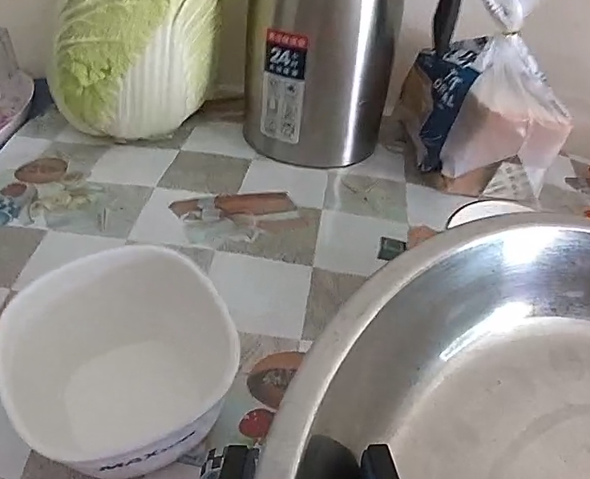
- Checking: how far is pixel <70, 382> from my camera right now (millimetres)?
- Estimated at 251 mm.
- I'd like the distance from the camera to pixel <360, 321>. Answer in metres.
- Around 0.121 m.
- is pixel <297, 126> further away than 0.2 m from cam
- yes
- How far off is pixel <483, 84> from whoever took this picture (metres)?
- Looks like 0.353 m.
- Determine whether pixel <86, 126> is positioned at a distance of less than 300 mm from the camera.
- no
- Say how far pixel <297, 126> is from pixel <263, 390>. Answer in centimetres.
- I get 23.1 cm.
